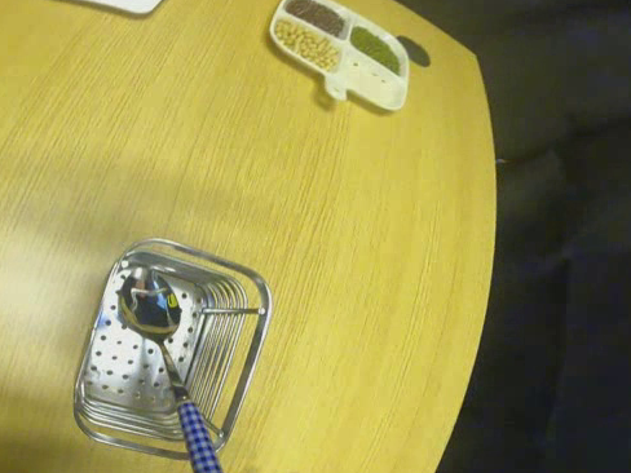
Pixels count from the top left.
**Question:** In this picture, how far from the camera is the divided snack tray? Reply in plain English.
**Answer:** The depth is 402 mm.

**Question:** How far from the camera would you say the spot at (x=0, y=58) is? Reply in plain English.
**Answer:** 247 mm.

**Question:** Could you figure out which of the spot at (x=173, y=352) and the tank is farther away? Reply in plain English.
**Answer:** This photo doesn't show any tank.

